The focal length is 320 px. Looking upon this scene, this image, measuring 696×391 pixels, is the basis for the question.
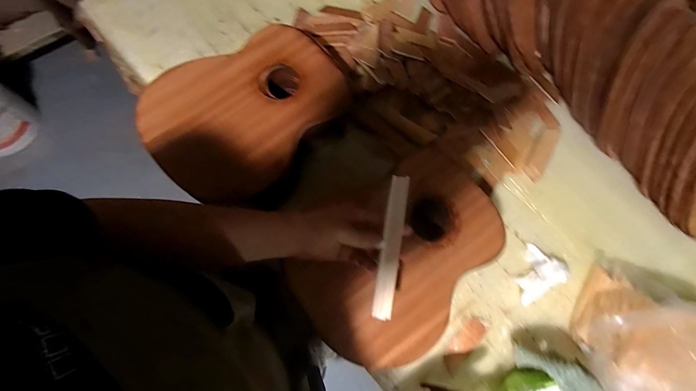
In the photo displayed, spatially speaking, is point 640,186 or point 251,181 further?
point 640,186

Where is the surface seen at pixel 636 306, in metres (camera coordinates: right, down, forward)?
(0.457, 0.177, 0.514)

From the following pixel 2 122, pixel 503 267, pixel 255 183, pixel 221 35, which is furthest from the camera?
pixel 2 122

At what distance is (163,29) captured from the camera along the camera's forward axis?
0.659m

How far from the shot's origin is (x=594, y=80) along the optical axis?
22.01 inches

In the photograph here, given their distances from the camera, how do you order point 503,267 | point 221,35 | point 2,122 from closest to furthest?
1. point 503,267
2. point 221,35
3. point 2,122

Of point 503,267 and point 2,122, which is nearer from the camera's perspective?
point 503,267

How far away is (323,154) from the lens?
57.2 centimetres

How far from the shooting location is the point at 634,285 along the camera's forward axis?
533 mm

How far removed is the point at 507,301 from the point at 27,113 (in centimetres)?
191.6

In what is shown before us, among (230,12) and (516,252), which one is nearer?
(516,252)

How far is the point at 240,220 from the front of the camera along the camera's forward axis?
381 millimetres

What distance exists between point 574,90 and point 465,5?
25.4 centimetres

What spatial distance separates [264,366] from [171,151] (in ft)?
1.078

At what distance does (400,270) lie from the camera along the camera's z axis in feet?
1.450

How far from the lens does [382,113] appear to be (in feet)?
2.012

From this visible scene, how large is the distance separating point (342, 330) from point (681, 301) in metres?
0.532

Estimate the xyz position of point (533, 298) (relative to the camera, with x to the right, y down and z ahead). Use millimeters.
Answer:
(304, 169, 529)

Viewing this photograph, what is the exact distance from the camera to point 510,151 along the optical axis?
611mm

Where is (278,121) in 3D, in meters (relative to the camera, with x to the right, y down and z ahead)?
(-0.107, -0.114, 0.502)

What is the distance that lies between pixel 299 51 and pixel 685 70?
60.7cm

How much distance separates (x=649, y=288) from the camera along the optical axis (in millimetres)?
525

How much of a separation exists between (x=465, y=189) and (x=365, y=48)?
0.346 metres
